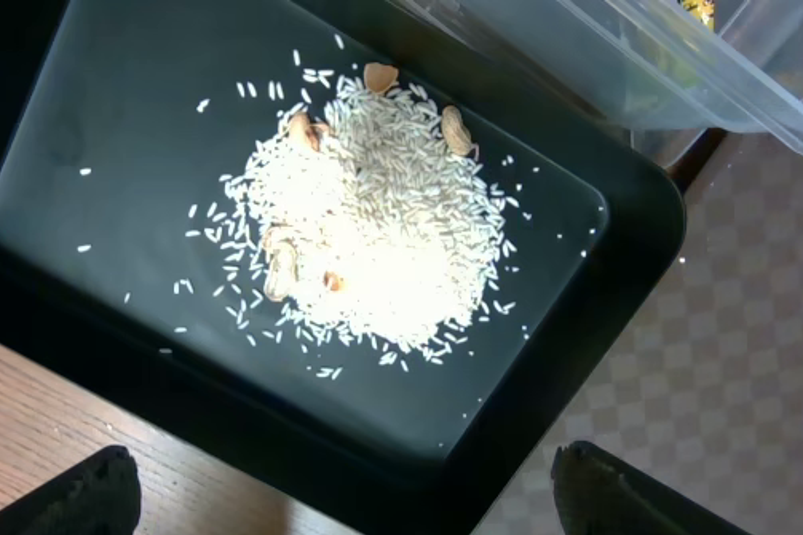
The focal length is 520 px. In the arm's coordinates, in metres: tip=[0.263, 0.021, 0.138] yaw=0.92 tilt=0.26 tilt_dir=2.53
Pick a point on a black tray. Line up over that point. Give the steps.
Black tray: pixel (393, 446)
Spot straight below the gripper: (343, 299)
Gap right in the picture ~ 0.026 m
Gap up in the picture ~ -0.074 m
Picture right, in the arm's axes = (cos(yaw), sin(yaw)) = (cos(0.92), sin(0.92)) = (0.606, 0.796)
Picture up, in the arm's axes = (-sin(yaw), cos(yaw)) = (-0.796, 0.606)
Move = gap right * picture right + gap up * picture up = 0.026 * (0.606, 0.796) + (-0.074) * (-0.796, 0.606) = (0.075, -0.024) m
Goal = tip + move = (0.263, 0.021) + (0.075, -0.024) = (0.338, -0.003) m
Distance to move = sqrt(0.075**2 + (-0.024)**2) = 0.079 m
Lined up already (within 0.02 m)? 0.079 >= 0.02, so no
